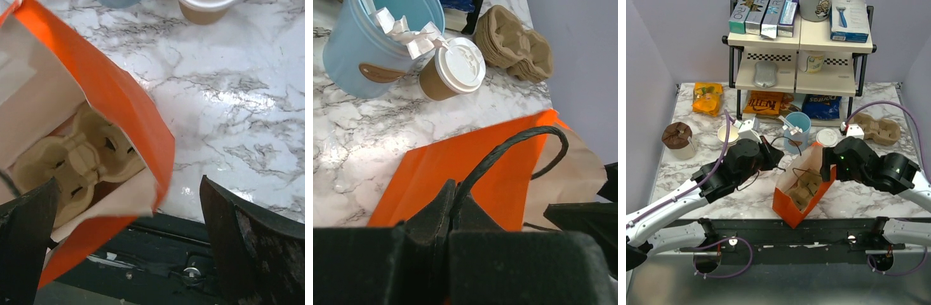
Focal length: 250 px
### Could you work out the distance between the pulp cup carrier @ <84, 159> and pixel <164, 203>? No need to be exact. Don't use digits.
fourteen centimetres

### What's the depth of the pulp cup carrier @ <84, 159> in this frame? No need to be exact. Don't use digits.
thirty-one centimetres

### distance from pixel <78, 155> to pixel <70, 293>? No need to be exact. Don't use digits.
twenty-six centimetres

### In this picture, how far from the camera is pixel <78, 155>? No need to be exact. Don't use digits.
thirty-one centimetres

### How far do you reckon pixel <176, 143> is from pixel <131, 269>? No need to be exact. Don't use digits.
twenty-one centimetres

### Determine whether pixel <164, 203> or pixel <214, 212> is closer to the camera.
pixel <214, 212>

